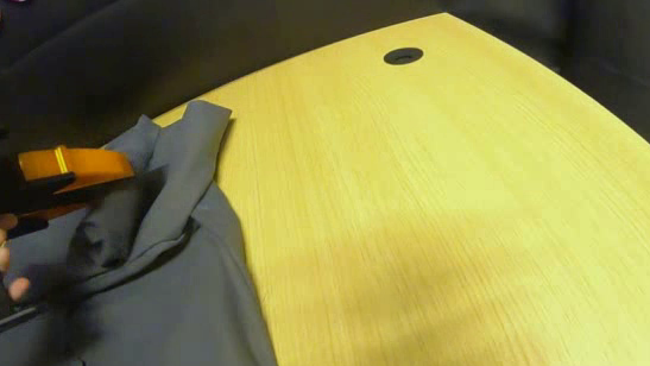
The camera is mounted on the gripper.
- How far into the scene is the point at (593, 181), counting from the camera? Reply in plain English.
- The image puts the point at (593, 181) at a depth of 24.7cm.
- How far into the scene is the point at (240, 354), counting from the camera? Reply in plain English.
- The image puts the point at (240, 354) at a depth of 22.9cm.
- How far into the scene is the point at (119, 71), counting from the camera? Reply in plain English.
- The image puts the point at (119, 71) at a depth of 51.0cm.
- How far into the scene is the point at (385, 229), counting from the camera? Reply in plain English.
- The image puts the point at (385, 229) at a depth of 28.3cm.
- How far into the scene is the point at (139, 349), counting from the camera? Reply in plain English.
- The image puts the point at (139, 349) at a depth of 25.9cm.
- How far into the scene is the point at (232, 351), counting from the camera? Reply in plain English.
- The image puts the point at (232, 351) at a depth of 23.2cm.
- depth from camera for the point at (543, 124)
Reply in plain English.
- The range from the camera to the point at (543, 124) is 31.2cm.
